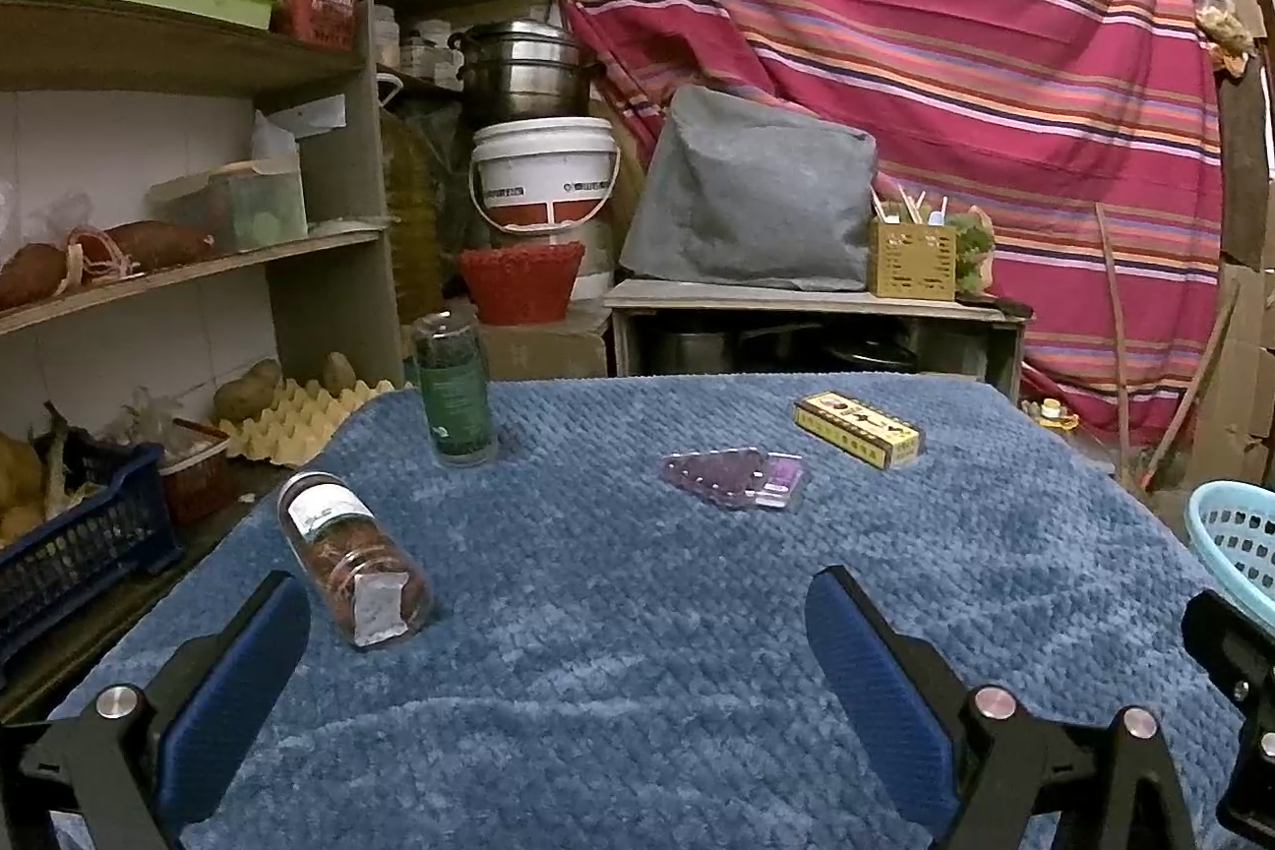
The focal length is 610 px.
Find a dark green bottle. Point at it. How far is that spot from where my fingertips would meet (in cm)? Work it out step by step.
Where the fingertips would meet: pixel (553, 565), depth ≈ 13.1 cm
Dark green bottle: pixel (454, 389), depth ≈ 48.7 cm
Ahead = object depth - fingertip depth = 48.7 - 13.1 = 35.6 cm
Right of the fingertips ≈ -8.1 cm
Down from the fingertips ≈ -4.9 cm
Total distance = √(ahead² + right² + down²) = √(35.6² + (-8.1)² + (-4.9)²) = 36.8 cm
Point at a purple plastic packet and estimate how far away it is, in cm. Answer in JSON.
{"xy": [734, 477], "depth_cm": 43.5}
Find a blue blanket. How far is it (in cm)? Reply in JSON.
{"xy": [604, 715], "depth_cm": 24.3}
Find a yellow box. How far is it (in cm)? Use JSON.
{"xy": [857, 428], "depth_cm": 47.7}
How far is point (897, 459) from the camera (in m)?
0.45
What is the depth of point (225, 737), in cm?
7.1
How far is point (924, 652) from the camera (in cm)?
7.3
